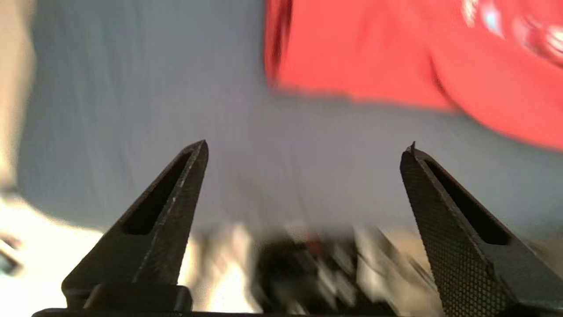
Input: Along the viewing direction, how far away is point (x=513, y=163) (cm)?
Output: 38.5cm
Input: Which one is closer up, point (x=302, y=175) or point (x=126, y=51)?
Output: point (x=126, y=51)
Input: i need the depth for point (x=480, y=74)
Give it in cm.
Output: 29.1cm
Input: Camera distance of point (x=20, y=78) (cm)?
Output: 19.5cm
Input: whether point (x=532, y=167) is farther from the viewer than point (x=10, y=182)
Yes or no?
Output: yes
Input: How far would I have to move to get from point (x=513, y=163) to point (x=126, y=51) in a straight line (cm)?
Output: 47.0cm
